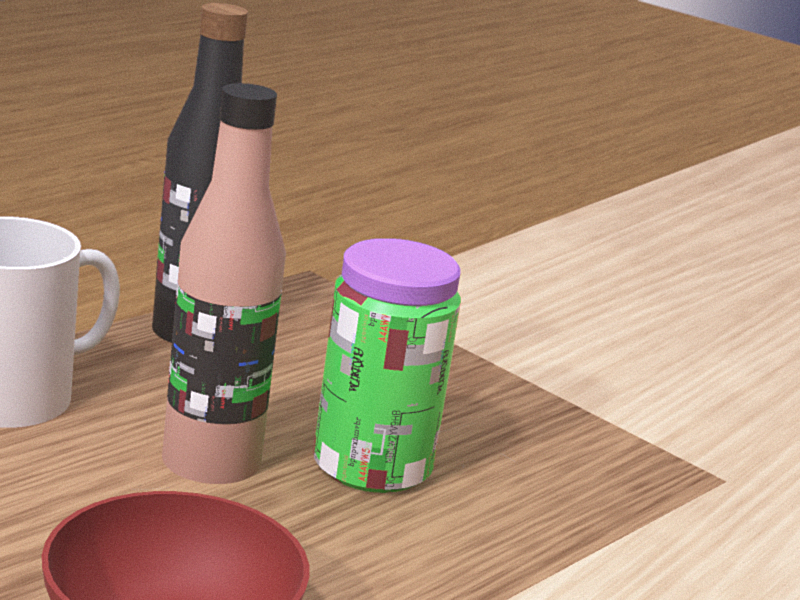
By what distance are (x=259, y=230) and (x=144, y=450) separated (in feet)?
0.551

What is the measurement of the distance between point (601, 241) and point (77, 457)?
61.4cm

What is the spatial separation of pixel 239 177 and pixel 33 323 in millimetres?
166

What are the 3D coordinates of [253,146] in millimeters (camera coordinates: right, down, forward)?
(-80, -84, 868)

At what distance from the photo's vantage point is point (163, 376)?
1.050 meters

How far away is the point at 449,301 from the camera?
3.009ft

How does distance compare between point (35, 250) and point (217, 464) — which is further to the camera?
point (35, 250)

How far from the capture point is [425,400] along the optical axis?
3.043 feet

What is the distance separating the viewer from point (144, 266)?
112.78 inches

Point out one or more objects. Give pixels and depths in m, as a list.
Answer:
- mug [44, 317]: 0.942 m
- bottle [227, 304]: 0.887 m

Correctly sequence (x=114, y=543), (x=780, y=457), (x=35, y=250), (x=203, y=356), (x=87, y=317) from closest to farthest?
(x=114, y=543) → (x=203, y=356) → (x=35, y=250) → (x=780, y=457) → (x=87, y=317)

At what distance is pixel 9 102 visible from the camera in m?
3.626

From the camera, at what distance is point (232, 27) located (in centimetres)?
102.5

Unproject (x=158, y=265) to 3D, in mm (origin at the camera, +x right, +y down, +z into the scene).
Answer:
(-166, -24, 1092)

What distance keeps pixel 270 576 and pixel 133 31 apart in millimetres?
3702

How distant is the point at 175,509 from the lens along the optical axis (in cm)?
83.0

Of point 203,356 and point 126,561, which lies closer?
point 126,561

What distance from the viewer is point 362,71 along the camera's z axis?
429.1 centimetres
